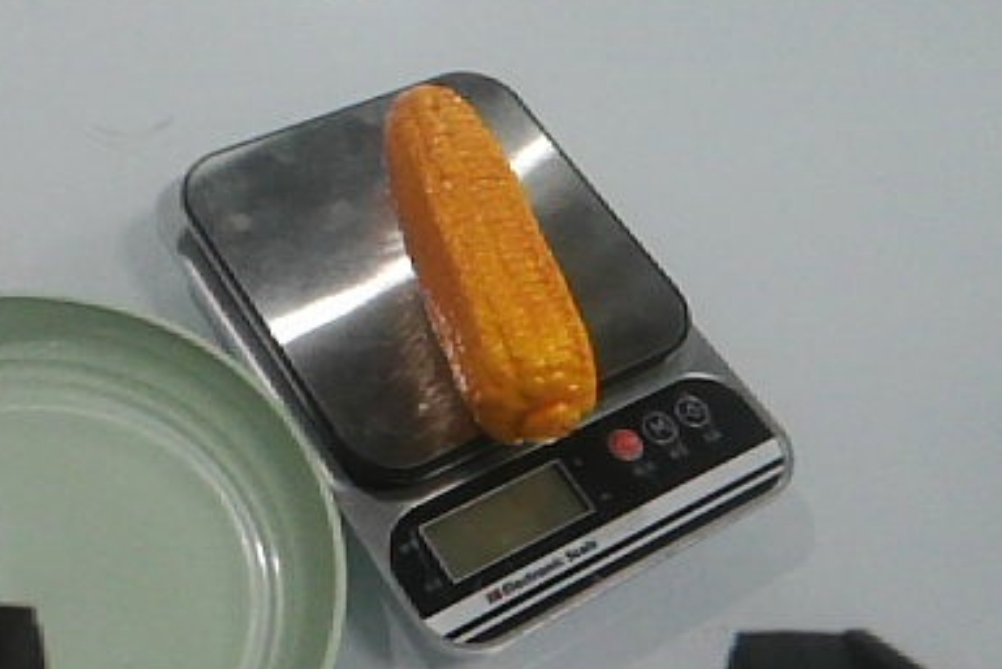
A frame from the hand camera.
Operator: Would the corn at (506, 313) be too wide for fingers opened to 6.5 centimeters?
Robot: no
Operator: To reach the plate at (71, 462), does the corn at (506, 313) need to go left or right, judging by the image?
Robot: left
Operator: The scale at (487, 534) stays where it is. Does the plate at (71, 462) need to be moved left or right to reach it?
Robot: right
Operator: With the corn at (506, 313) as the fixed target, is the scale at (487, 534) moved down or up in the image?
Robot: up
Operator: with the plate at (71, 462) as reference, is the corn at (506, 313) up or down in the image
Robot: up
